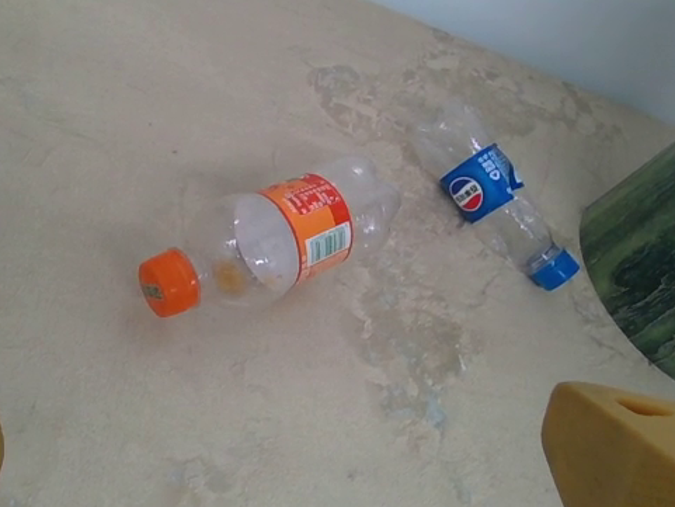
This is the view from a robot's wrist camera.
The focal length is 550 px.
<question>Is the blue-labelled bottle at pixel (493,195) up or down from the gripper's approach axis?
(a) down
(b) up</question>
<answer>(a) down</answer>
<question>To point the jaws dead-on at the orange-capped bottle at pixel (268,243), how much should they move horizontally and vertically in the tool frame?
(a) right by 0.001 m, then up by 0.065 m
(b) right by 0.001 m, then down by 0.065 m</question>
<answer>(b) right by 0.001 m, then down by 0.065 m</answer>
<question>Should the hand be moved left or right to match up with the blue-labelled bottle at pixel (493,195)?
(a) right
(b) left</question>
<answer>(a) right</answer>
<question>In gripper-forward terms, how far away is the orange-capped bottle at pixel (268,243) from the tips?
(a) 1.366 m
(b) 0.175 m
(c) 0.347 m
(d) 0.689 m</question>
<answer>(b) 0.175 m</answer>
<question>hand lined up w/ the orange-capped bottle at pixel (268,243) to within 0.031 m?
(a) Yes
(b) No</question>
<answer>(b) No</answer>
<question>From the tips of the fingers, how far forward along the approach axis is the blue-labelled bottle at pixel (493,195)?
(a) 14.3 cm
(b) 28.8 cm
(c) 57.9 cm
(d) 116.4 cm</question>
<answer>(b) 28.8 cm</answer>
